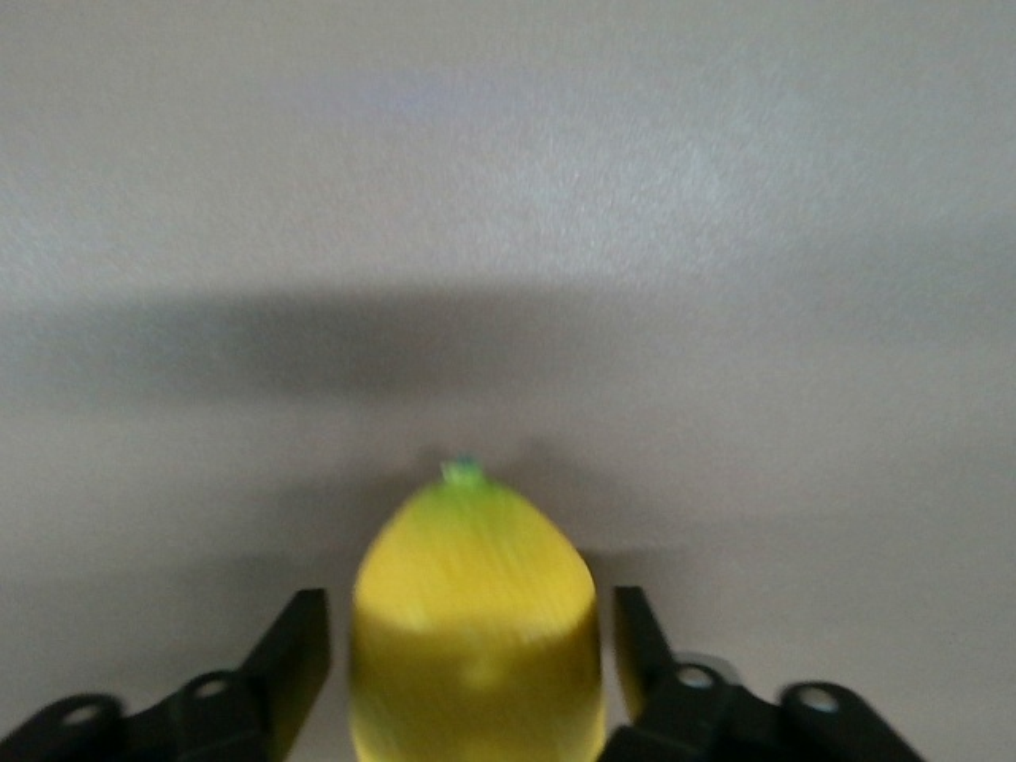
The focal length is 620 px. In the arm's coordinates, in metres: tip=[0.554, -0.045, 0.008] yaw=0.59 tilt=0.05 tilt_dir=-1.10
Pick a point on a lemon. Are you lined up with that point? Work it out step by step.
Lemon: pixel (473, 650)
Spot straight below the gripper: (471, 607)
Error right in the image ≈ 0.004 m
Error up in the image ≈ 0.013 m (as if seen from straight overhead; perspective puts the point's pixel below the landing spot)
Image right, in the arm's axes = (cos(yaw), sin(yaw)) = (cos(0.59), sin(0.59)) = (0.831, 0.556)
Image up, in the arm's axes = (-sin(yaw), cos(yaw)) = (-0.556, 0.831)
Move = error right × image right + error up × image up = 0.004 × (0.831, 0.556) + 0.013 × (-0.556, 0.831) = (-0.004, 0.013) m
Goal = tip + move = (0.554, -0.045) + (-0.004, 0.013) = (0.550, -0.032) m
Distance to move = √((-0.004)² + 0.013²) = 0.014 m
Lined up (within 0.02 m)? 0.014 < 0.02, so yes
